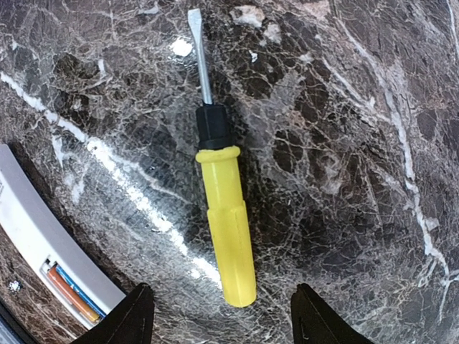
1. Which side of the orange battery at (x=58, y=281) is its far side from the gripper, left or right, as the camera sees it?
Left.
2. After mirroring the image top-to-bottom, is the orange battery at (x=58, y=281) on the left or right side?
Left.
